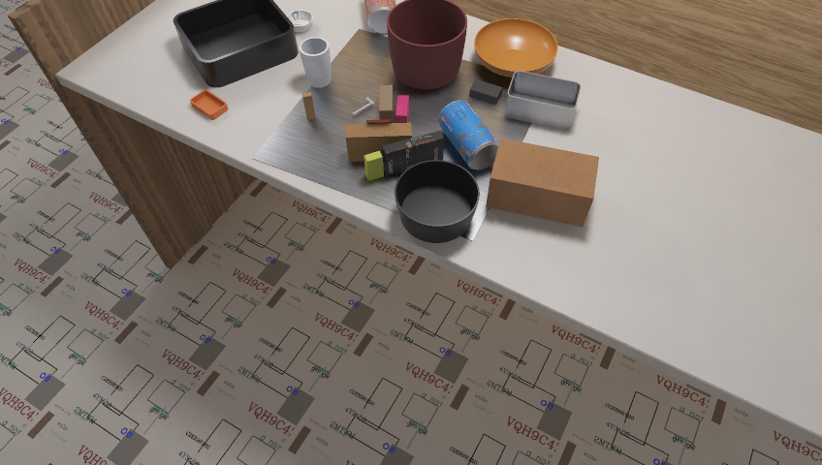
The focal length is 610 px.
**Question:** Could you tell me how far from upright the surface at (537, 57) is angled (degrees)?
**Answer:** 67°

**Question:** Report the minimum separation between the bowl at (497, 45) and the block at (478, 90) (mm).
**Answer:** 25 mm

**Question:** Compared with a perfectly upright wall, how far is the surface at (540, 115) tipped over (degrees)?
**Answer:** 0°

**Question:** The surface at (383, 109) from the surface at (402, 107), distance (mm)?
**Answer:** 37 mm

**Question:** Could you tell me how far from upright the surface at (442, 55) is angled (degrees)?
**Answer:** 2°

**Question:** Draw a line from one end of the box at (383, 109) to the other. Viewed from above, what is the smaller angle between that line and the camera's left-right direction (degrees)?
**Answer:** 89°

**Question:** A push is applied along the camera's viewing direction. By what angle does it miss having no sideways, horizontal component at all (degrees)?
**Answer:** 35°

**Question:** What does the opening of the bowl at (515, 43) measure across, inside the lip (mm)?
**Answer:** 162 mm

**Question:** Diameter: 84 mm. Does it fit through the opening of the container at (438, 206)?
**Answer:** yes

